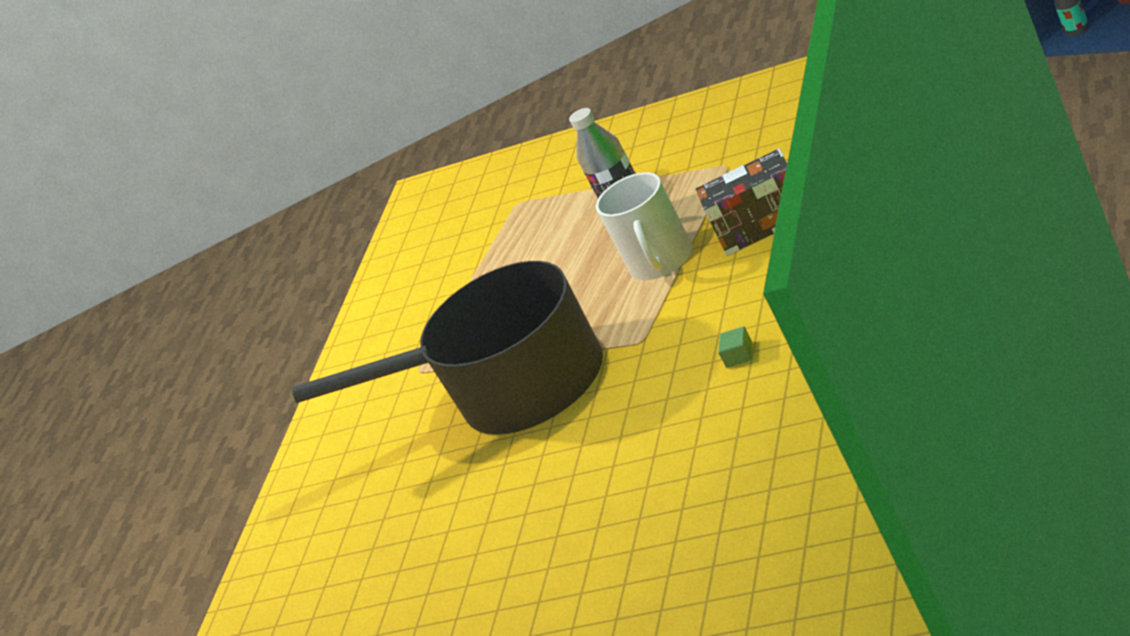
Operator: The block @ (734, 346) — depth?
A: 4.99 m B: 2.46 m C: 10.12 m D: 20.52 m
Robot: B: 2.46 m
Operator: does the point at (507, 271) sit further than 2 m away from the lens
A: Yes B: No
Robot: A: Yes
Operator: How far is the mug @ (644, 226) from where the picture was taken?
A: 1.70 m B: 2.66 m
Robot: B: 2.66 m
